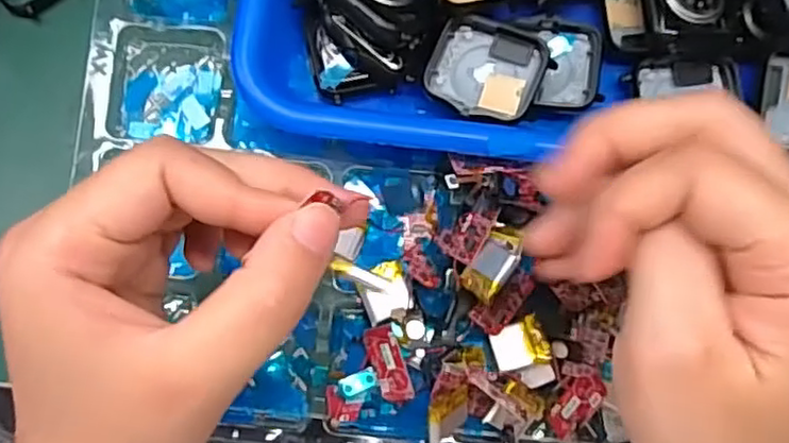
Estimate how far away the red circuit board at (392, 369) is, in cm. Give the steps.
Opposite edges: (374, 327), (402, 405)
True size: about 3.2 cm
Size in pixels = sqrt((402 - 374)^2 + (405 - 327)^2) = 83 px
Focal length: about 700 px
Depth = focal length * true size / size in pixels = 700 * 3.2 / 83 = 27.0 cm
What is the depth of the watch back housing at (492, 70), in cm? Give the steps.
Opposite edges: (433, 51), (538, 91)
True size: about 4.3 cm
Size in pixels = sqrt((538 - 433)^2 + (91 - 51)^2) = 112 px
Depth = focal length * true size / size in pixels = 700 * 4.3 / 112 = 26.9 cm
